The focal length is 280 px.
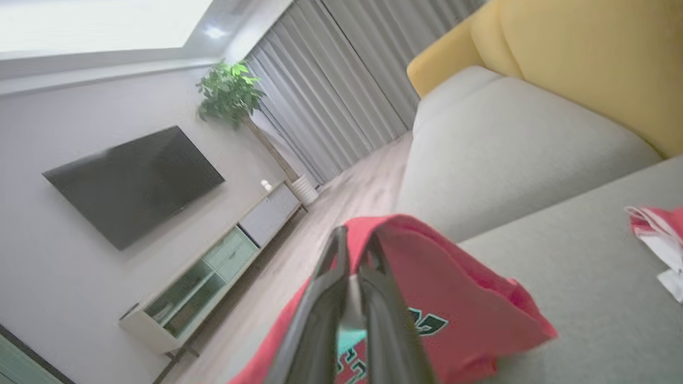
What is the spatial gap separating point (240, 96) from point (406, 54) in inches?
80.62

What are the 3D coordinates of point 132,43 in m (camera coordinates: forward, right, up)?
(2.748, -1.996, 1.417)

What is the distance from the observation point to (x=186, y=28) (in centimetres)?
305.7

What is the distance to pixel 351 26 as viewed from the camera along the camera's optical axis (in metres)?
3.46

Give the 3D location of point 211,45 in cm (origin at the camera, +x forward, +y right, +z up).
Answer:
(369.5, -165.4, 186.9)

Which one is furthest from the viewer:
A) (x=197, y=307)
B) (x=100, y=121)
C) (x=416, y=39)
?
(x=416, y=39)

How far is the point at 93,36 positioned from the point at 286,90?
6.863 feet

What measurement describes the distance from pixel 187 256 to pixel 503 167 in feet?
8.43

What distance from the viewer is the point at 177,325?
1.92 meters

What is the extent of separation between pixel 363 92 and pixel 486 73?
2.23 m

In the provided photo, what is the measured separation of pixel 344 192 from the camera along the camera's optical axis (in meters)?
3.10

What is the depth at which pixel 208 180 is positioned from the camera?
2.88m

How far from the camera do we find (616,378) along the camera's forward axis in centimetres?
19.2

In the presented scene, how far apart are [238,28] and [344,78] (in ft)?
5.01

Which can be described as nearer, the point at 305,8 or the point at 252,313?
the point at 252,313

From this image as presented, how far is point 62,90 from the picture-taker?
2296 millimetres

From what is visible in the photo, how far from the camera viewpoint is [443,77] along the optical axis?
2.57m

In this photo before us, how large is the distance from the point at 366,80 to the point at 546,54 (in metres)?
2.97

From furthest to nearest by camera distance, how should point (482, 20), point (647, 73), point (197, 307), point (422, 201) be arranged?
point (197, 307), point (482, 20), point (422, 201), point (647, 73)

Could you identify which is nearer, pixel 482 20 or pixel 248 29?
pixel 482 20

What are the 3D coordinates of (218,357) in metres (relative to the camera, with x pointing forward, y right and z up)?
(1.639, -0.749, -1.011)

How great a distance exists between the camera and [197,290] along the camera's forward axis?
6.971 feet

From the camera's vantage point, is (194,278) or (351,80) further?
(351,80)
